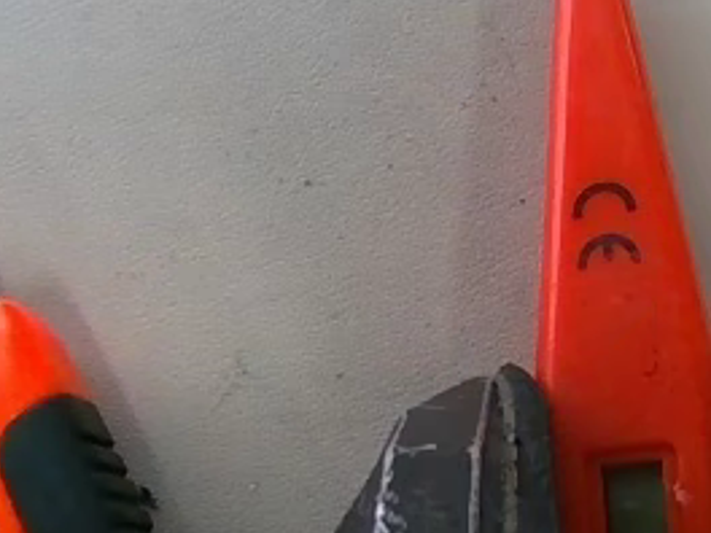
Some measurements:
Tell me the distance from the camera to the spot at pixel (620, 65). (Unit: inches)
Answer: approximately 3.7 inches
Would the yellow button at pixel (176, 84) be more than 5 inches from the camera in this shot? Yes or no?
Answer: not in frame
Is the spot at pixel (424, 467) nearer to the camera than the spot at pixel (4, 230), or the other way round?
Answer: the spot at pixel (424, 467)
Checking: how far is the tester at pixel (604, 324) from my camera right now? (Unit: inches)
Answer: approximately 3.5 inches
